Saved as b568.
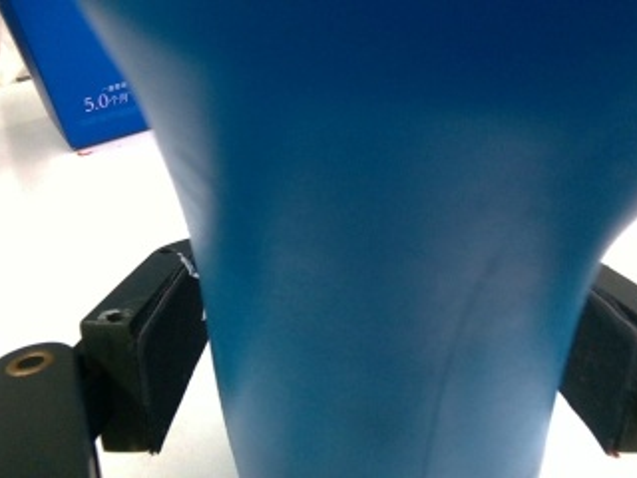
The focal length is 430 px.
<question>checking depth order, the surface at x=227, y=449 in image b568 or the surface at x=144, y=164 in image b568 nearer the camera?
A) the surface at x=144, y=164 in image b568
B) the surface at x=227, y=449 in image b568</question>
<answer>B) the surface at x=227, y=449 in image b568</answer>
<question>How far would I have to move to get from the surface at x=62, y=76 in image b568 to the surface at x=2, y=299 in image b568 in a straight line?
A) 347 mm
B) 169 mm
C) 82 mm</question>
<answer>B) 169 mm</answer>
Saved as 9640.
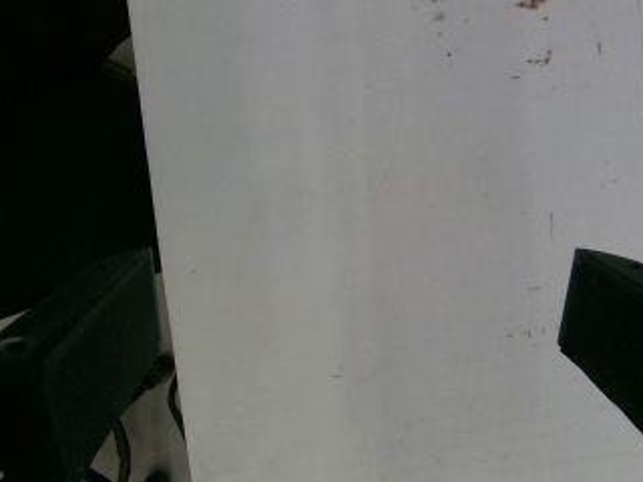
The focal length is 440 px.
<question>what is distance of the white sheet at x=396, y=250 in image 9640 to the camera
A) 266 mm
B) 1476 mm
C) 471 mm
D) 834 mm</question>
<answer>A) 266 mm</answer>
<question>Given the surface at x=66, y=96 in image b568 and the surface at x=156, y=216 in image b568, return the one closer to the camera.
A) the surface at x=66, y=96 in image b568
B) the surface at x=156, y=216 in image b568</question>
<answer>B) the surface at x=156, y=216 in image b568</answer>
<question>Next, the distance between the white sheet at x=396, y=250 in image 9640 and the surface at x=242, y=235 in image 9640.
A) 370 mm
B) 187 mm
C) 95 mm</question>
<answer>C) 95 mm</answer>
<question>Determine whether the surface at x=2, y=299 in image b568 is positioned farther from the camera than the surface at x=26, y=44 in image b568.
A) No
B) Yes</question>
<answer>A) No</answer>
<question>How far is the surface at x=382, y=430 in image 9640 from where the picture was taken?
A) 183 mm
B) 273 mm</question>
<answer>B) 273 mm</answer>
